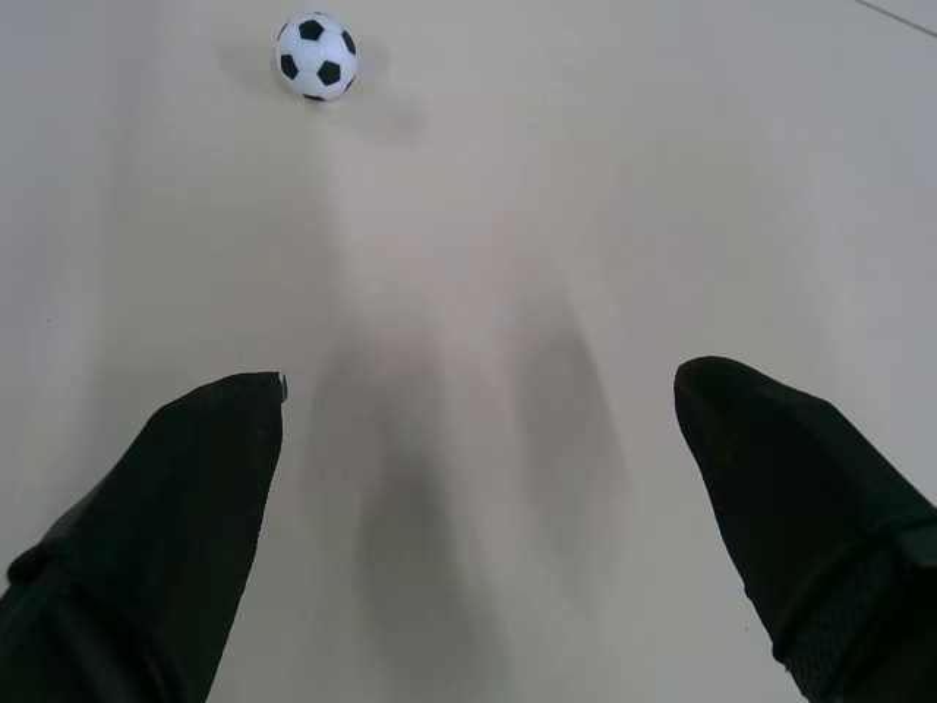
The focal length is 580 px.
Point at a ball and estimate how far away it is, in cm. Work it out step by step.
Location: (315, 57)
Edges: (274, 57), (357, 57)
Span in the image = 357 - 274 = 83 px
True span ~ 2.2 cm
Depth = focal length * true span / span in the image = 580 * 2.2 / 83 = 15.4 cm
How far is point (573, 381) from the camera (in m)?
0.140
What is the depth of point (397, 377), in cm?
13.3
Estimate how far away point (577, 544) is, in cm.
12.2
